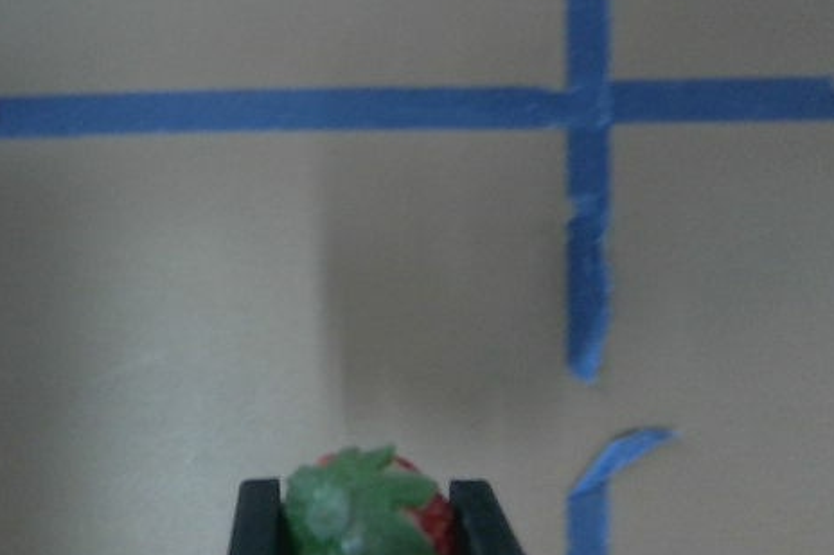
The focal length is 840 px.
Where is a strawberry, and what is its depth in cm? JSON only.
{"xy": [367, 518], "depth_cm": 13.0}
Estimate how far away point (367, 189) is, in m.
0.191
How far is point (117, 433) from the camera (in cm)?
19.7
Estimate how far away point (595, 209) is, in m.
0.188
